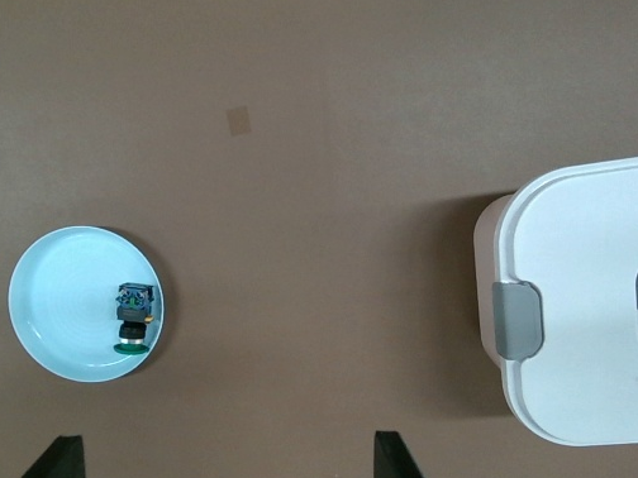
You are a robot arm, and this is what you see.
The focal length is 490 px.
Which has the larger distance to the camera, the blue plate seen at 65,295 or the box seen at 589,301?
Farther: the blue plate
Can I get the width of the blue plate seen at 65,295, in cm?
18.4 centimetres wide.
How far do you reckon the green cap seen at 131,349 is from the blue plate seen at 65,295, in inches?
Roughly 4.4 inches in a straight line.
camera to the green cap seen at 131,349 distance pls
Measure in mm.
The depth is 550 millimetres.
